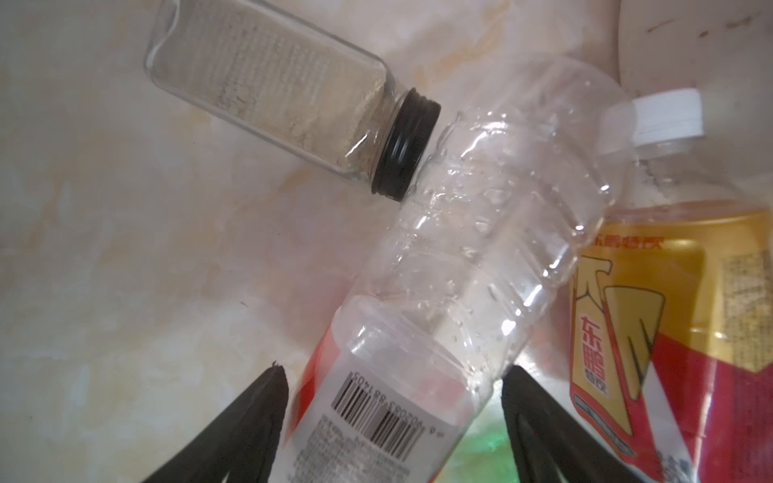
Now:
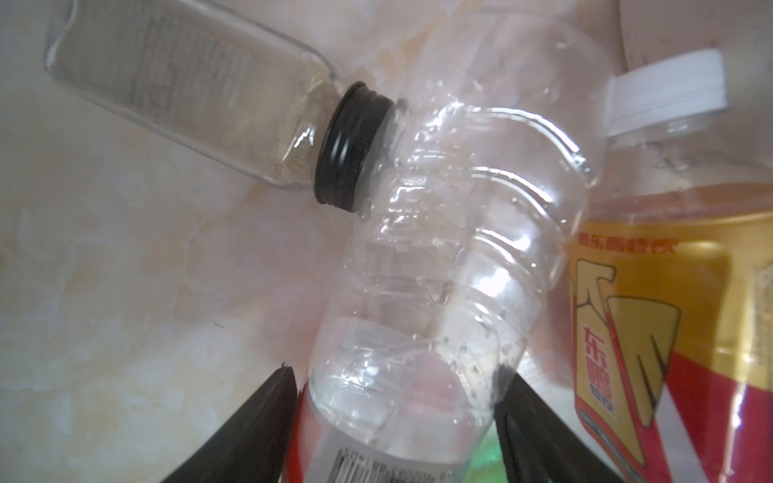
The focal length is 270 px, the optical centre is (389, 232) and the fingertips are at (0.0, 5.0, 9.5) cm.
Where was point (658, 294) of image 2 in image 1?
[646, 284]
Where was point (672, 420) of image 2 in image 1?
[656, 392]
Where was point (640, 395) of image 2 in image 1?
[630, 372]
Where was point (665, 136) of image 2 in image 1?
[654, 155]
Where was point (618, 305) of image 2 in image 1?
[613, 294]
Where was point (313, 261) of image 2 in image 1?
[341, 247]
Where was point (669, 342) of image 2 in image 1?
[655, 325]
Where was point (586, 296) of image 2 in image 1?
[585, 289]
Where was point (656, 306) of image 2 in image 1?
[645, 294]
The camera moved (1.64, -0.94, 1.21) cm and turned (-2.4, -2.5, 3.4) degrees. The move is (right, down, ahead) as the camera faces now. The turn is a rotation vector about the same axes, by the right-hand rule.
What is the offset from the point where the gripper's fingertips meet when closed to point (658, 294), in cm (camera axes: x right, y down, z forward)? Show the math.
Match in image 1: (646, 284)
Lens distortion: small
Corrected for the turn = (646, 284) rotated by (2.4, 2.5, -3.4) degrees = (670, 258)
Shift in y = 258 − 294 = -36 px
Pixels from centre = 258 − 232 = 26 px
Depth = (focal length × move down − pixels from centre × move ahead) ÷ shift = (270 × (-0.94) − 26 × 1.21) ÷ (-36) = (-253.8 − 31.46) ÷ (-36) = -285.26 ÷ (-36) = 7.9 cm
Right of the camera = (x − centre x) × depth ÷ focal length = (658 − 389) × 7.9 ÷ 270 = 7.9 cm
Down from the camera = (y − centre y) × depth ÷ focal length = (294 − 232) × 7.9 ÷ 270 = 1.8 cm
Offset = (right, down, depth) − fingertips = (7.9, 1.8, 7.9) − (0.0, 5.0, 9.5) = (7.9, -3.2, -1.6) cm
Would closing now pinch that exact spot? no
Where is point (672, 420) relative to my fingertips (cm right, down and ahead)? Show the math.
Match in image 1: (656, 392)
Lens distortion: small
Corrected for the turn = (656, 392) rotated by (2.4, 2.5, -3.4) degrees = (683, 367)
Shift in y = 367 − 420 = -53 px
Pixels from centre = 367 − 232 = 135 px
Depth = (focal length × move down − pixels from centre × move ahead) ÷ shift = (270 × (-0.94) − 135 × 1.21) ÷ (-53) = (-253.8 − 163.35) ÷ (-53) = -417.15 ÷ (-53) = 7.9 cm
Right of the camera ≈ 8.3 cm
Down from the camera ≈ 5.2 cm
Offset = (right, down, depth) − fingertips = (8.3, 5.2, 7.9) − (0.0, 5.0, 9.5) = (8.3, 0.2, -1.6) cm
Would closing now pinch that exact spot? no
